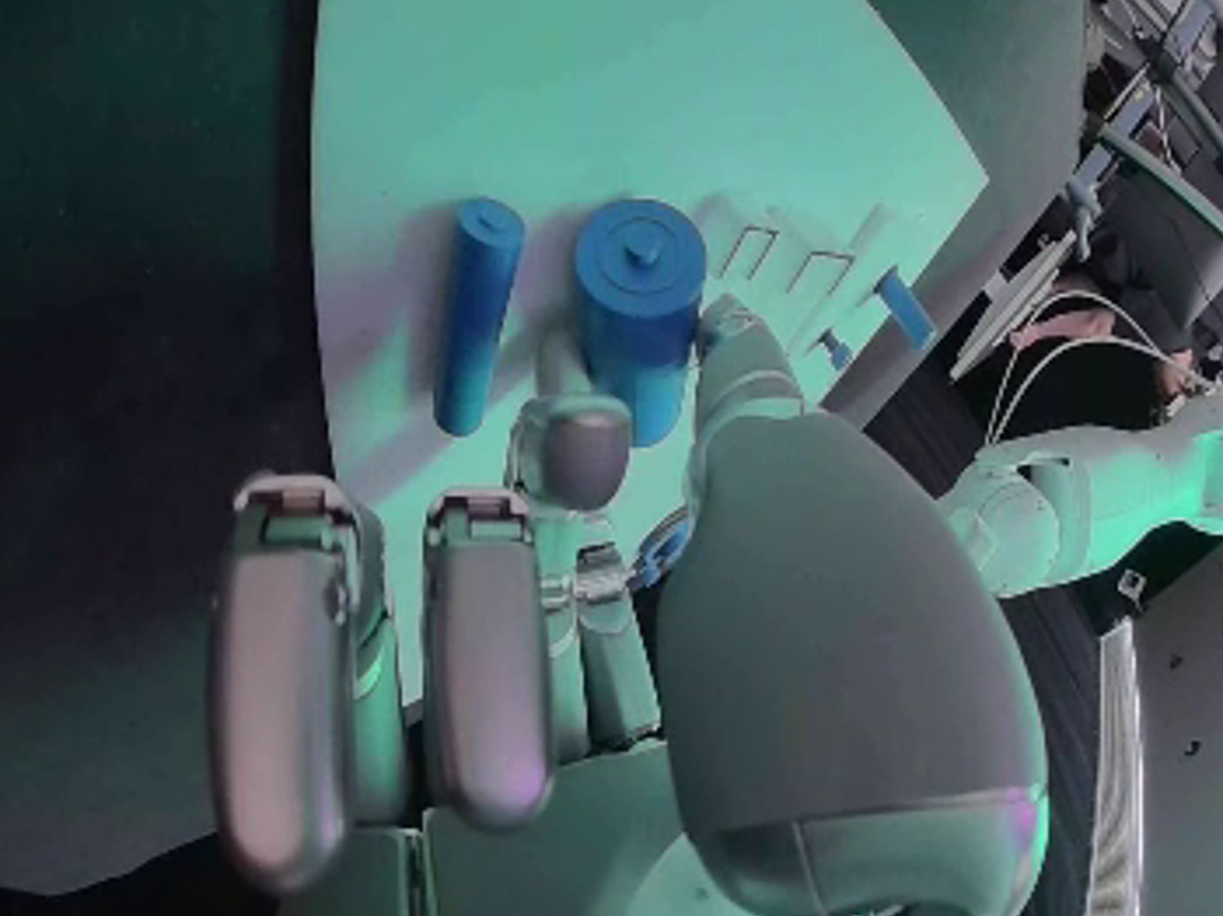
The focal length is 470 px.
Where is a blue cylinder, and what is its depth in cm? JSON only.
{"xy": [476, 312], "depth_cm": 9.4}
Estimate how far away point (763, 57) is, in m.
0.104
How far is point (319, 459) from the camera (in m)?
0.110
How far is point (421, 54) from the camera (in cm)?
6.1
